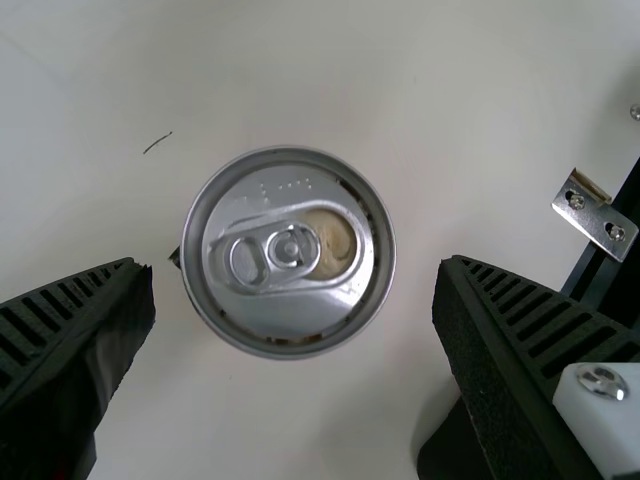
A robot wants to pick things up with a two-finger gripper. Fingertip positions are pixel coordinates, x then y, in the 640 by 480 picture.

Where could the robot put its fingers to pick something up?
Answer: [[200, 176], [370, 343]]

